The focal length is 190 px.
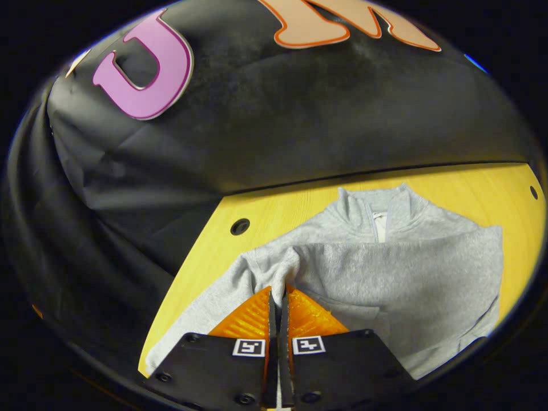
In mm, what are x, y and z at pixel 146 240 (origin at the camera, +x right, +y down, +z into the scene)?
(-541, 165, 632)

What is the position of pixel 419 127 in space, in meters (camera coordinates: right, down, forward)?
(0.272, -0.170, 0.233)

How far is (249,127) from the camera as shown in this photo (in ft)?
1.040

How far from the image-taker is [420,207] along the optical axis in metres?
0.242

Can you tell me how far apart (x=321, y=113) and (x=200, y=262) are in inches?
17.18

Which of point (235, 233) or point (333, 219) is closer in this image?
point (333, 219)

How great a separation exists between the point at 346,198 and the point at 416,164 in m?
0.190

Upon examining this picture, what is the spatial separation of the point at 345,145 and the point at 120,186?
620mm

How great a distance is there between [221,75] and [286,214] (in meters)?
0.348

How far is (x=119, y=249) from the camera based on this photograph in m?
0.584

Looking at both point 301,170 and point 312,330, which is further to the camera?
point 301,170

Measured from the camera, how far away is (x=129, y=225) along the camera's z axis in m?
0.561

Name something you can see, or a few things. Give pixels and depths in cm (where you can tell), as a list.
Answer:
- yellow wooden tabletop [479,193]
- grey fleece zip-neck pullover [365,268]
- black cloth wall [279,125]: 31.2 cm

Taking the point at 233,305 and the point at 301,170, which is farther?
the point at 301,170

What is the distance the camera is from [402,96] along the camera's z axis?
0.204 m

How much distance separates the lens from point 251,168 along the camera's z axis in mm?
404

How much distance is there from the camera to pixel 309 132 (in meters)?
0.314

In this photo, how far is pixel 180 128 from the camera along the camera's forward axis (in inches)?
12.20
